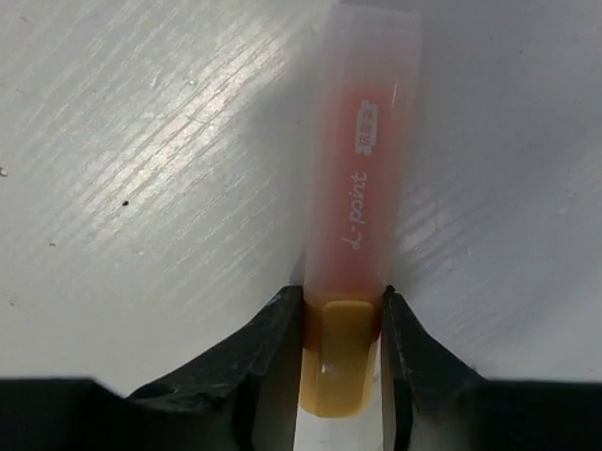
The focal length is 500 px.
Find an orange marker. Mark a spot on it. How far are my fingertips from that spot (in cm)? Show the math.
Where the fingertips would meet: at (341, 301), depth ≈ 14.9 cm
Orange marker: at (371, 42), depth ≈ 11.7 cm
Ahead = object depth - fingertip depth = 11.7 - 14.9 = -3.2 cm
Right of the fingertips ≈ 0.8 cm
Down from the fingertips ≈ -6.5 cm
Total distance = sqrt(ahead^2 + right^2 + down^2) = sqrt((-3.2)^2 + 0.8^2 + (-6.5)^2) = 7.3 cm
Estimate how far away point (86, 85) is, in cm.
12.2
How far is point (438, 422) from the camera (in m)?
0.05
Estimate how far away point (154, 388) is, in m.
0.07
